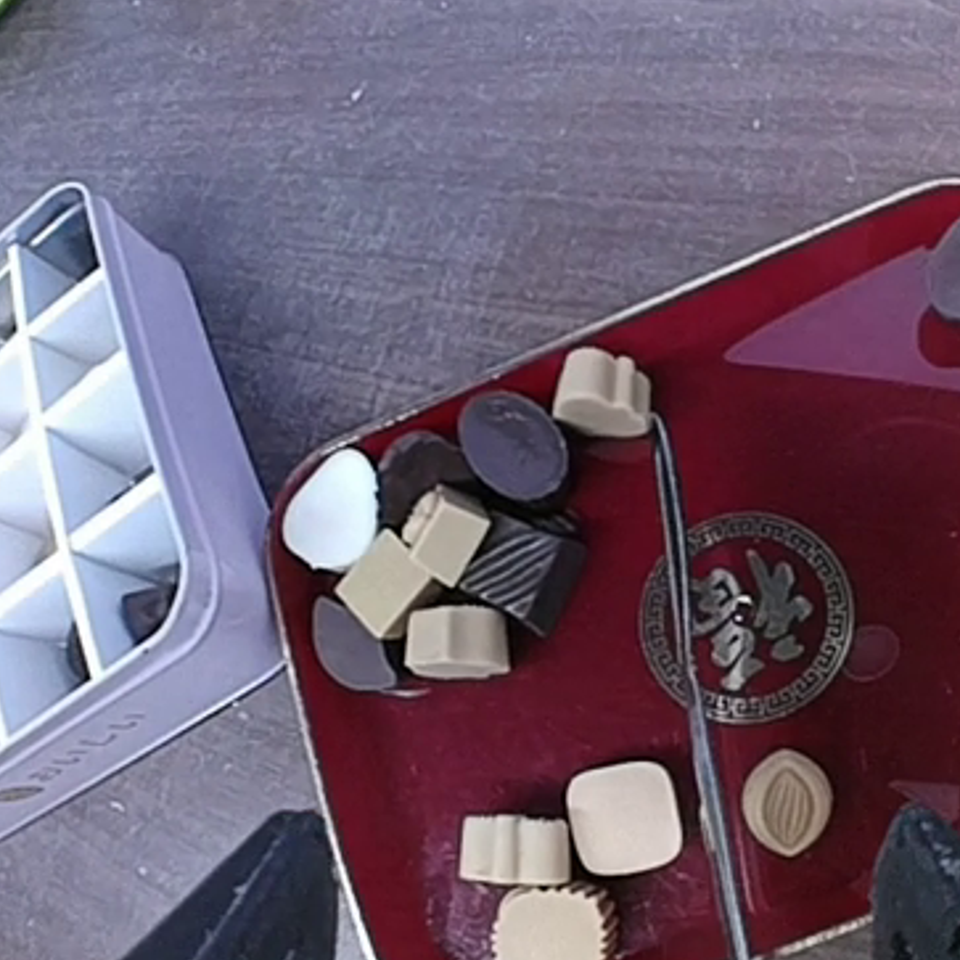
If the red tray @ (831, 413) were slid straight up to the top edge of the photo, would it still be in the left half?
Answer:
no
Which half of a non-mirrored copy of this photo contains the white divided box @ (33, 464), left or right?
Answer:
left
